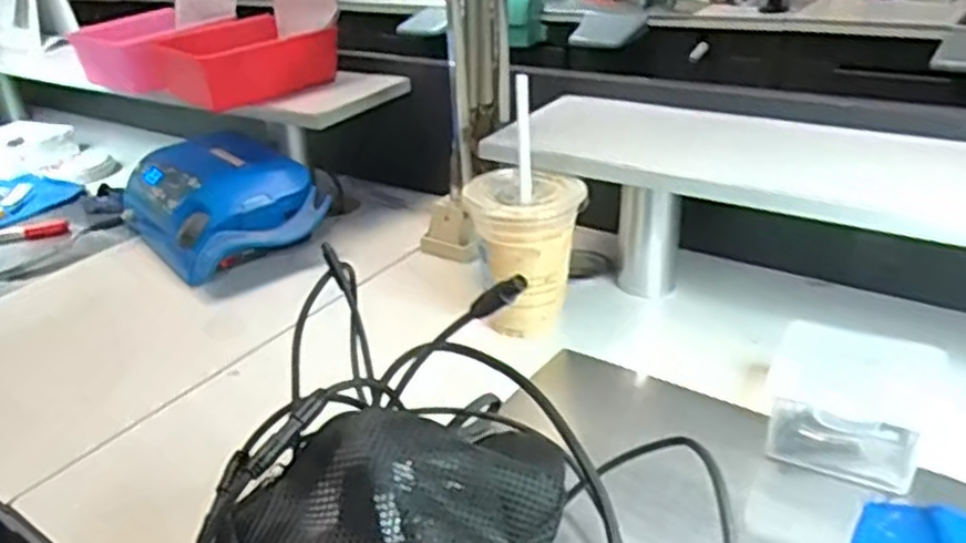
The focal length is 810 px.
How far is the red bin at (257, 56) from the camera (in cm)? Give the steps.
Endpoints: (158, 79), (337, 44)
Physical span ≈ 20.9 cm
Apparent span = √((337 - 158)² + (79 - 44)²) = 182 px
Distance = focal length · physical span / apparent span = 810 · 20.9 / 182 = 93.0 cm
